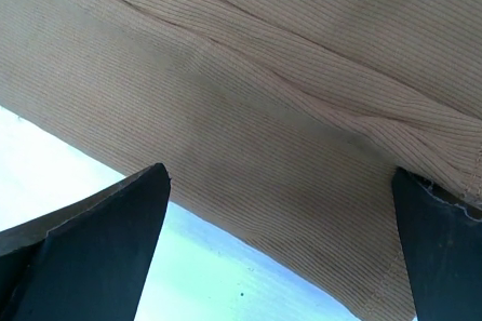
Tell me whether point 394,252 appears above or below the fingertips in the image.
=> below
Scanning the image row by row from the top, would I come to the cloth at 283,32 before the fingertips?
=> yes
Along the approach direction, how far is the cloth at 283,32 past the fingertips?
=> around 3.2 cm
